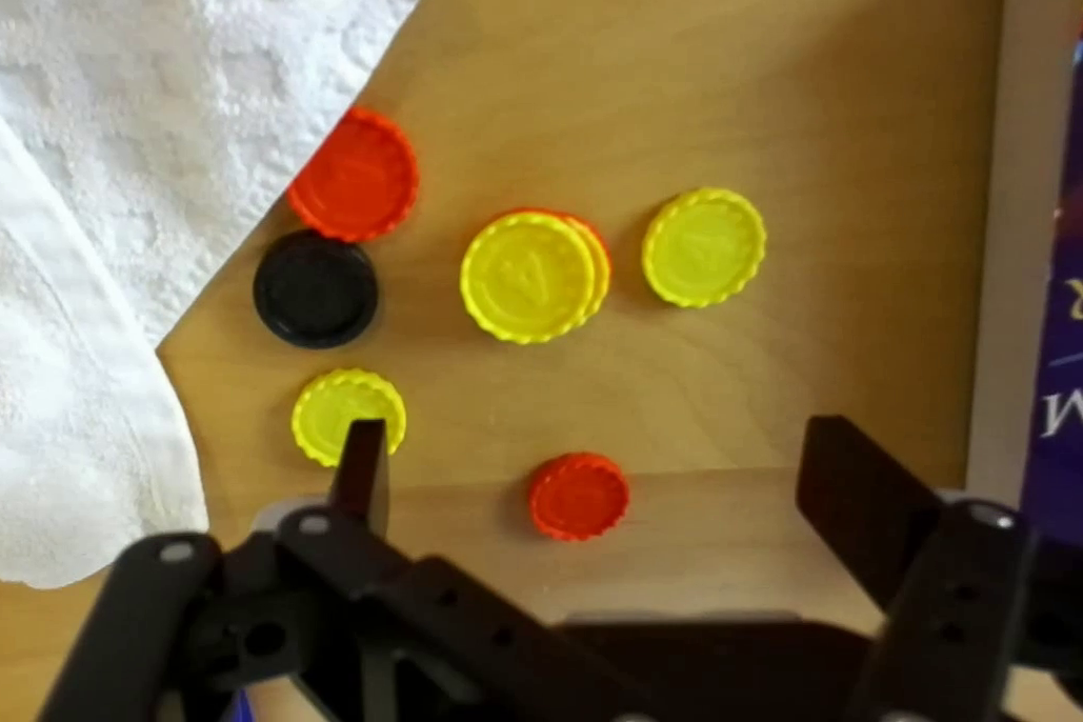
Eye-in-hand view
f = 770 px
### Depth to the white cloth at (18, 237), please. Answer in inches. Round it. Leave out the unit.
7

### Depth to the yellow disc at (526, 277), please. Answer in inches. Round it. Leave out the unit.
7

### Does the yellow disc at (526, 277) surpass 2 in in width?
No.

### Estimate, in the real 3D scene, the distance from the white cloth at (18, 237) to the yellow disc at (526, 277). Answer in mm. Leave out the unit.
117

